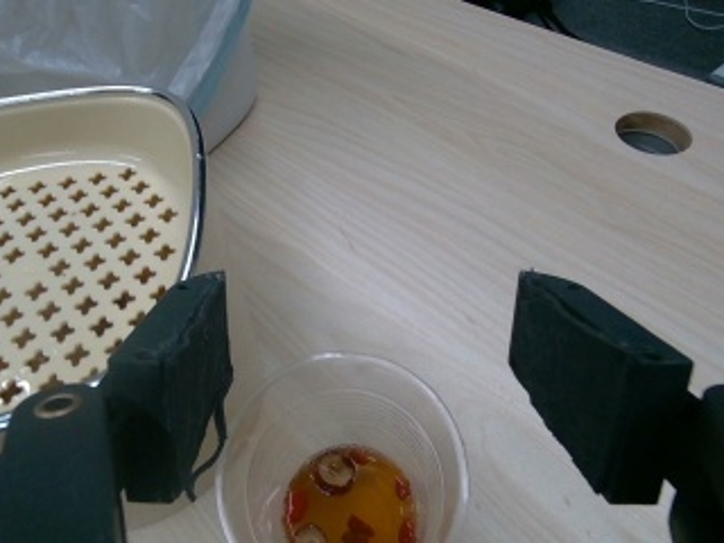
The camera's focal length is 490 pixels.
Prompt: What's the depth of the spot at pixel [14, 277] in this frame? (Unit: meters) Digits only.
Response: 0.165

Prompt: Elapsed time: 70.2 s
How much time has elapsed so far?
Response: 70.2 seconds

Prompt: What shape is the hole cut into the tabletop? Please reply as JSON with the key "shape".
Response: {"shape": "round"}

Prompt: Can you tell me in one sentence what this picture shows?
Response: A gripper's two dark jaws reach over a pale wooden table with a clear plastic cup holding amber liquid and bits of food, next to a cream tray full of small holes and a container lined with a plastic bag.

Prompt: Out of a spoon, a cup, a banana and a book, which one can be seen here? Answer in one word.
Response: Cup

